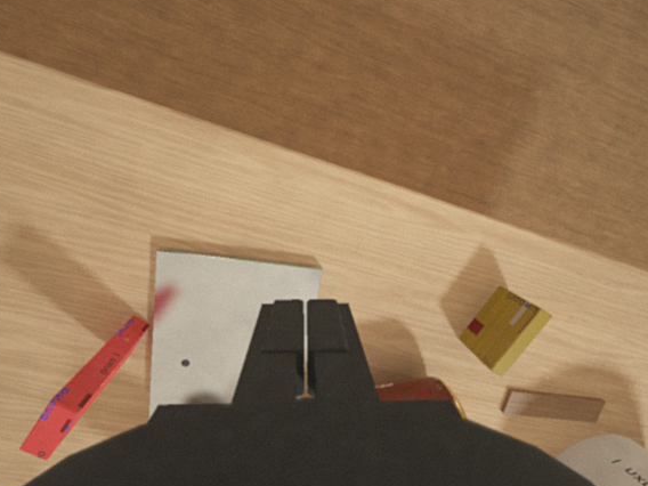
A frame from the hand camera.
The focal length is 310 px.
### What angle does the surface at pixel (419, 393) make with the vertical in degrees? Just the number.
0

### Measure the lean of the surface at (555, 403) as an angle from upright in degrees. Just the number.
90

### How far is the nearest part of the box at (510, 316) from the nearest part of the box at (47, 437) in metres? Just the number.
0.26

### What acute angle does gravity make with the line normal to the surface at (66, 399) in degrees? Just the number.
89

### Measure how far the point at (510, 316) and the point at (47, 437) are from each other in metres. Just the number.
0.30

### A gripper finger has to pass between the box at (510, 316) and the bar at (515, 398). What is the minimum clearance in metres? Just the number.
0.07

